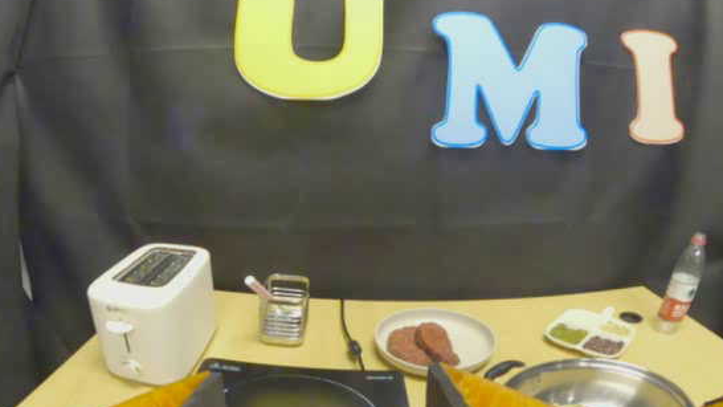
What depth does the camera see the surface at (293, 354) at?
69.2 cm, roughly.
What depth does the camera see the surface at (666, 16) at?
83.1 cm, roughly.
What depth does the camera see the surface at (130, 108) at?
81.8 cm, roughly.
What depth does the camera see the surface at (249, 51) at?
80.9 cm, roughly.
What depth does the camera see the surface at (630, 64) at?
86.3 cm, roughly.
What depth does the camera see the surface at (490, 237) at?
95.1 cm, roughly.
